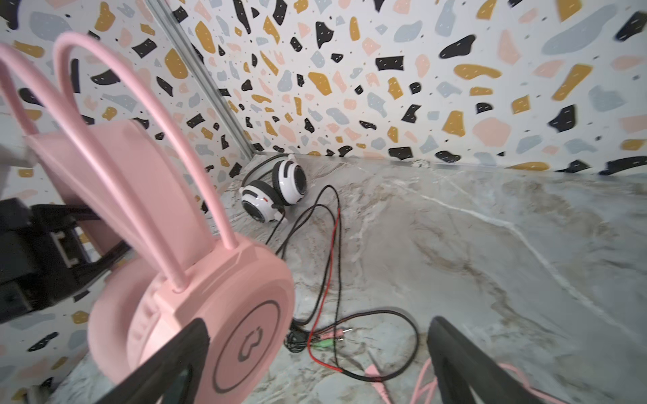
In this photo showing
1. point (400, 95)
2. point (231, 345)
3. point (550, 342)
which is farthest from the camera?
point (400, 95)

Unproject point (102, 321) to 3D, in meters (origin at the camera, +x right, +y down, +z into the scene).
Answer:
(-0.150, 0.079, 0.158)

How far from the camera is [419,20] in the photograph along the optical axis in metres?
0.358

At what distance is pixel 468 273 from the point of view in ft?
1.108

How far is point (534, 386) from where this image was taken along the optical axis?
247 mm

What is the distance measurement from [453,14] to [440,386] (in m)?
0.437

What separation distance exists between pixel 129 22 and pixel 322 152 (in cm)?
54.0

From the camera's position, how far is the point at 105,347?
15.4 cm

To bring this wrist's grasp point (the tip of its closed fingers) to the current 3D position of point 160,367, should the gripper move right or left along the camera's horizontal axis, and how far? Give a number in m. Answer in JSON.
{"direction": "left", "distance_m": 0.046}

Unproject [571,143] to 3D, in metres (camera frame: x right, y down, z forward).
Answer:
(0.420, -0.088, 0.377)

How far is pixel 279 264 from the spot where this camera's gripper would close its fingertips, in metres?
0.053

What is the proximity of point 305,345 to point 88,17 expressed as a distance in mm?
741

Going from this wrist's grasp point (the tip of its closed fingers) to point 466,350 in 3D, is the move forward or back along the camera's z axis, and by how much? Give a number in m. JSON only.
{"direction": "back", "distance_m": 0.021}

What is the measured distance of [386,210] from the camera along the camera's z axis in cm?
45.9

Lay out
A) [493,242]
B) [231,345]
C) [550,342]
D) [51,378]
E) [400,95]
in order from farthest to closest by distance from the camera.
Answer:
[51,378] > [400,95] > [493,242] > [550,342] > [231,345]

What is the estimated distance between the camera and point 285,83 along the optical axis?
1.840 feet

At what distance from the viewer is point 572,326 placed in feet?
0.875

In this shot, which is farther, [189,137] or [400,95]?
[189,137]

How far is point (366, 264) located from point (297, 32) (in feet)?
1.470

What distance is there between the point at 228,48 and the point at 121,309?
1.947 feet

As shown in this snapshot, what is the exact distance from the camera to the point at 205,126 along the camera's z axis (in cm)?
70.0

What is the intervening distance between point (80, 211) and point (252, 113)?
1.892 feet

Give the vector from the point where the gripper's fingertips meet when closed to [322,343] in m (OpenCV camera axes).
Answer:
(0.007, 0.150, 0.242)

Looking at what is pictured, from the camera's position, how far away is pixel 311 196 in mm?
560

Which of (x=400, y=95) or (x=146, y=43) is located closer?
(x=400, y=95)

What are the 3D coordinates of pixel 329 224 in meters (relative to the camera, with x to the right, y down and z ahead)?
(0.023, 0.050, 0.483)
